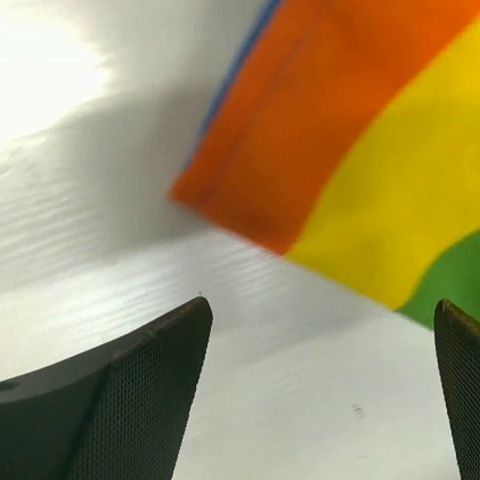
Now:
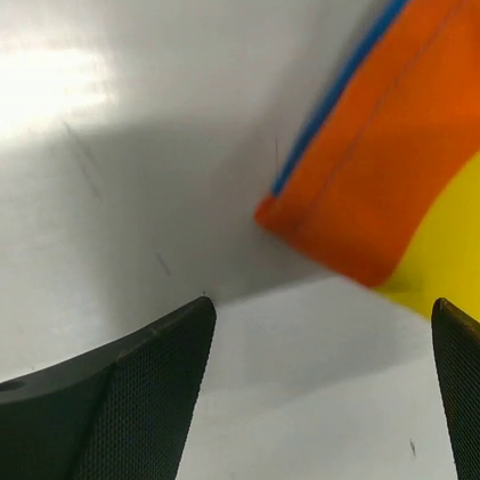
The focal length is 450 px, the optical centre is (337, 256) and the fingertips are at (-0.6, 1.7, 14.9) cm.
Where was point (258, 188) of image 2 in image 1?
[171, 167]
